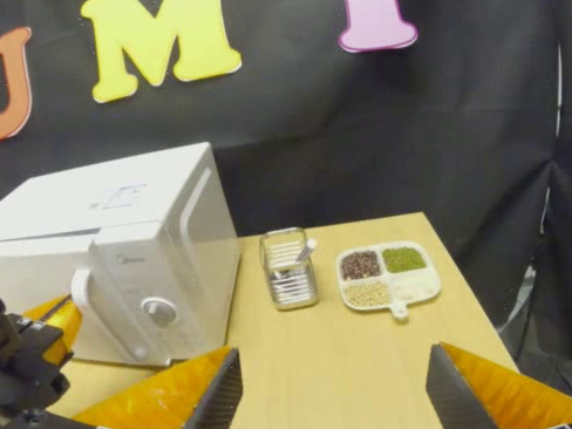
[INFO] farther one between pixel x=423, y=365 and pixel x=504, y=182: Pixel x=504, y=182.
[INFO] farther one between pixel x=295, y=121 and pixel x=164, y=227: Pixel x=295, y=121.
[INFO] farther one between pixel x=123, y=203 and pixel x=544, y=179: Pixel x=544, y=179.
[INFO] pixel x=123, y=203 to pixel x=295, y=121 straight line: 45 cm.
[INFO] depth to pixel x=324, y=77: 73 cm.
